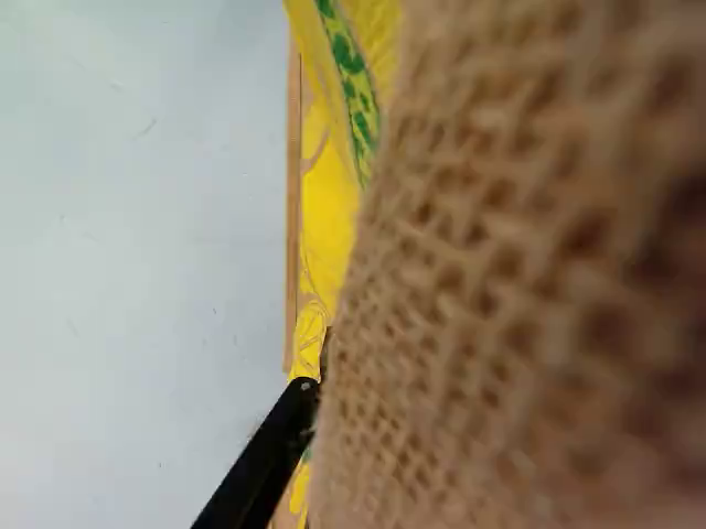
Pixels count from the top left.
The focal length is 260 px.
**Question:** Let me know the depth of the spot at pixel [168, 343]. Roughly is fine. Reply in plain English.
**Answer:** About 72 centimetres from the camera.

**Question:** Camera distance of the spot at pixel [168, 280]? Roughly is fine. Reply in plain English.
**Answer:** Estimated at 69 centimetres.

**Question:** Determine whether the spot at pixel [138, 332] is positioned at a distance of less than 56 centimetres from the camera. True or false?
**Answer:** False

